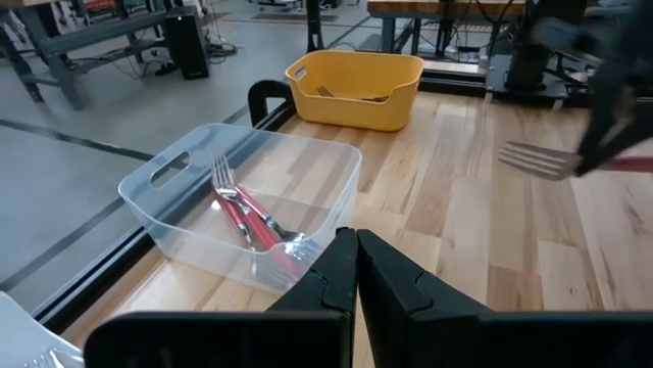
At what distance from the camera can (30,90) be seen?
9.836 feet

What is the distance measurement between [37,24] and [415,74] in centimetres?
333.6

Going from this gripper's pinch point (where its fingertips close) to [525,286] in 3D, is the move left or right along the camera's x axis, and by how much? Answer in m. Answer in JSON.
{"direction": "right", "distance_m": 0.161}

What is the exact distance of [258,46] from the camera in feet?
13.238

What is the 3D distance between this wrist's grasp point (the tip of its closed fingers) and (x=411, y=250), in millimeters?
229

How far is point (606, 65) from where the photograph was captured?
25.6 centimetres

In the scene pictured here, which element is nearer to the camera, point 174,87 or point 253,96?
point 253,96

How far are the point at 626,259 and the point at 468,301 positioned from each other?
0.350 m

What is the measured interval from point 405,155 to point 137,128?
8.408 ft

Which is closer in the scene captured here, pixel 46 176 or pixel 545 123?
pixel 545 123

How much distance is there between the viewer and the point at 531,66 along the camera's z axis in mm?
552

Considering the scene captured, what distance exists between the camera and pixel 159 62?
137.74 inches

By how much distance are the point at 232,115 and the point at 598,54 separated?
99.43 inches

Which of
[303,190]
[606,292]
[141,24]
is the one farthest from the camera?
[141,24]

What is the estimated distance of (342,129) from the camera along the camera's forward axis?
1.718 feet

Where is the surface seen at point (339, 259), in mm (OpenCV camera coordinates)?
(3, 17, 80)

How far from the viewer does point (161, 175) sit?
1.144 ft

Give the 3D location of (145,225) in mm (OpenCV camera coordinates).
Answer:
(-168, 35, 301)

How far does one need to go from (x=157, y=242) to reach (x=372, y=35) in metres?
3.967

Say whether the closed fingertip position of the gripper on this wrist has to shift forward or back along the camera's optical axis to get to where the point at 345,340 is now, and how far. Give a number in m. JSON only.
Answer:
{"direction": "back", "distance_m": 0.073}

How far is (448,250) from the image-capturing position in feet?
1.052

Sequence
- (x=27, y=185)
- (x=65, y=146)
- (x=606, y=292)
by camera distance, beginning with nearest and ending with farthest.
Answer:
1. (x=606, y=292)
2. (x=27, y=185)
3. (x=65, y=146)

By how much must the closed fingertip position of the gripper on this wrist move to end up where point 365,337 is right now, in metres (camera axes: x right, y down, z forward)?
(0.019, 0.098, 0.145)

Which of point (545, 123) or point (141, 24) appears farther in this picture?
point (141, 24)

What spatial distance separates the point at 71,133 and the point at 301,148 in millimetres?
2839

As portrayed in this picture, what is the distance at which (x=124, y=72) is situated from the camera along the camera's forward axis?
138.29 inches

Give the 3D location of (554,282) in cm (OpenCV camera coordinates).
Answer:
(19.7, 8.3, 28.6)
